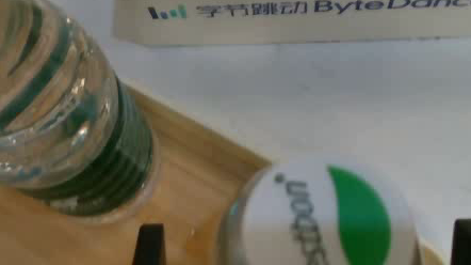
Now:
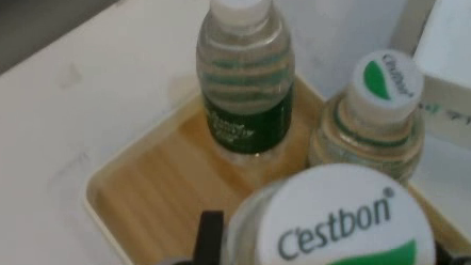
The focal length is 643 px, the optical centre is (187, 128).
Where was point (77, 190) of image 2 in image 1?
out of view
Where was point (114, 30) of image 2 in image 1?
out of view
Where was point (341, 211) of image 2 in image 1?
out of view
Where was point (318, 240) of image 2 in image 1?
out of view
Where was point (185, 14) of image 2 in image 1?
out of view
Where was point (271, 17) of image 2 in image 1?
out of view
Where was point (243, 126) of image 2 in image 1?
out of view
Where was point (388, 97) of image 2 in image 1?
out of view
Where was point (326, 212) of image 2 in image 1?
out of view
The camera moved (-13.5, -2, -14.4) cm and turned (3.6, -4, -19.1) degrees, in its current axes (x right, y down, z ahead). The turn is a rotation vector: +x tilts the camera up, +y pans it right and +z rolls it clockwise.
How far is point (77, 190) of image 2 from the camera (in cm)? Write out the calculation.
Match in image 1: out of view, so can't triangulate
Depth by eye ≈ 49.8 cm
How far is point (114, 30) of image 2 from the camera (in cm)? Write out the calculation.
Match in image 1: out of view, so can't triangulate
Depth by eye ≈ 55.2 cm
